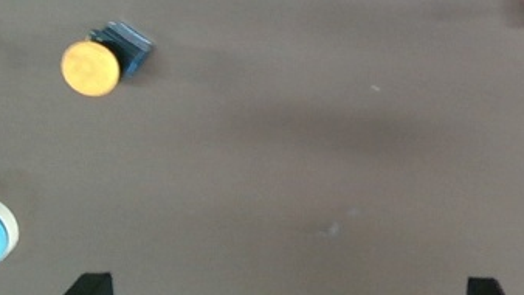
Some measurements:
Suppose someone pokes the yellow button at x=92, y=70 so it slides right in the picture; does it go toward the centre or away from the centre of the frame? Toward the centre
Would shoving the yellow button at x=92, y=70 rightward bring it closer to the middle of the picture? Yes
